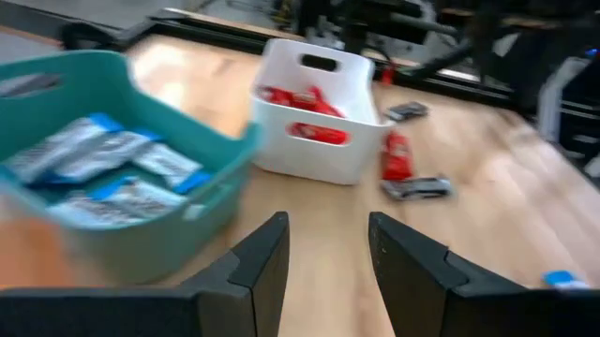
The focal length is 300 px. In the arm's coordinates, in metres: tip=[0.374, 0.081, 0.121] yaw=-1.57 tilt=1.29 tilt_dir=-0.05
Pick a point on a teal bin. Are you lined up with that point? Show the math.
Teal bin: at (102, 168)
Going straight down, the gripper lands: below the picture
Offset right in the picture ≈ -0.162 m
Offset up in the picture ≈ 0.126 m
Picture right, in the arm's axes = (cos(yaw), sin(yaw)) = (cos(-1.57), sin(-1.57)) = (0.001, -1.000)
Picture up, in the arm's axes = (-sin(yaw), cos(yaw)) = (1.000, 0.001)
Move = offset right × picture right + offset up × picture up = -0.162 × (0.001, -1.000) + 0.126 × (1.000, 0.001) = (0.126, 0.162) m
New position = tip + move = (0.374, 0.081) + (0.126, 0.162) = (0.500, 0.243) m
Length of the move = √(0.126² + 0.162²) = 0.205 m
Lined up (within 0.02 m)? 0.205 ≥ 0.02, so no
